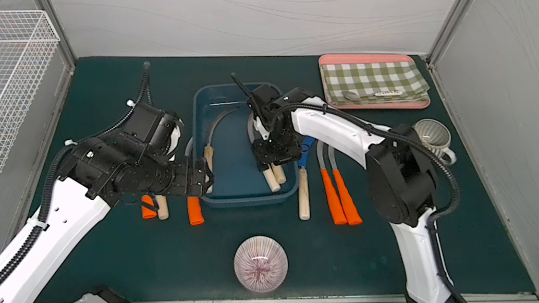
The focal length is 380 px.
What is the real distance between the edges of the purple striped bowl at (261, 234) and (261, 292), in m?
0.11
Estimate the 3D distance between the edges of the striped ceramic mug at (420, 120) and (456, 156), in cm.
12.3
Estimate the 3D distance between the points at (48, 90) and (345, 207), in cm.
92.7
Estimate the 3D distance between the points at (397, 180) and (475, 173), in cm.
59.1
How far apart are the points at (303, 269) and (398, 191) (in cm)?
37.9
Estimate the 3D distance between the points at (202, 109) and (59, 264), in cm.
66.4
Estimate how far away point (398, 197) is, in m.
0.55
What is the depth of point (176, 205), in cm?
91.8
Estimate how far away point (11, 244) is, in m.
0.43
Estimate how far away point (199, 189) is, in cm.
63.4
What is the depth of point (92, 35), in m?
1.20
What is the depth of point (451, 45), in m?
1.20
